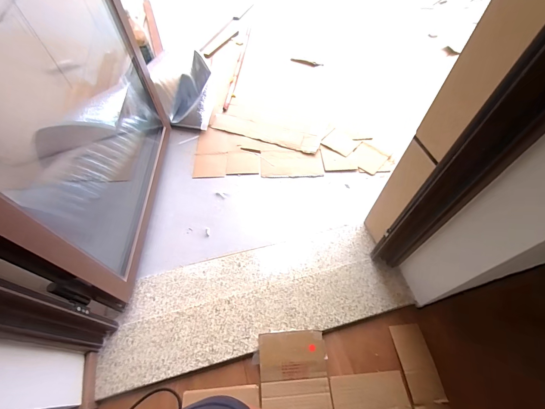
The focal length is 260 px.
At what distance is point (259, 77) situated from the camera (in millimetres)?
1577

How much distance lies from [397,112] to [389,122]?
0.279ft

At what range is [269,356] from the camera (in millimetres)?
698

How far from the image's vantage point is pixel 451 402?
2.148ft

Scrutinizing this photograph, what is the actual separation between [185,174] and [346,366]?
916 millimetres

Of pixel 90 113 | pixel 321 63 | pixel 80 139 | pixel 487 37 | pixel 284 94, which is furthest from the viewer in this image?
pixel 321 63

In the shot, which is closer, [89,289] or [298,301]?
[89,289]

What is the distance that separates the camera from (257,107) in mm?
1391

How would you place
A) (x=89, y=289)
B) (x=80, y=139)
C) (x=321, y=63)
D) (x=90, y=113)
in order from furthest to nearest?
(x=321, y=63), (x=80, y=139), (x=90, y=113), (x=89, y=289)

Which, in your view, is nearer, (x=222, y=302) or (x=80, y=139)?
(x=222, y=302)

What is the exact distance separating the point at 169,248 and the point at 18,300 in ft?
1.292

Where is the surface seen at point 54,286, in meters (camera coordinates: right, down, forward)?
(-0.471, 0.176, 0.567)

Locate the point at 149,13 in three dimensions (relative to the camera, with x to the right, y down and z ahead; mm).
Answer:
(-1018, -1578, 2181)

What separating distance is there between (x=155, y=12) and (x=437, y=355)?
291.1 centimetres

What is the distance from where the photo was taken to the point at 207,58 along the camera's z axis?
1.689m

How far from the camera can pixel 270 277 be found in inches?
33.70

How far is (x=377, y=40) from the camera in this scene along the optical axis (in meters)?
1.836

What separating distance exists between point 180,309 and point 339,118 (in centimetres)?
108.5

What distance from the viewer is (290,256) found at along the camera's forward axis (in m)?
0.895

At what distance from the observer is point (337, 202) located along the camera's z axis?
1042mm

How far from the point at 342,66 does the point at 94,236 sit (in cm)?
157.0

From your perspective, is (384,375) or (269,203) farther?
(269,203)

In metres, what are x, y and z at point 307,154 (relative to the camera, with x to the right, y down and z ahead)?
(0.156, -0.225, 1.181)
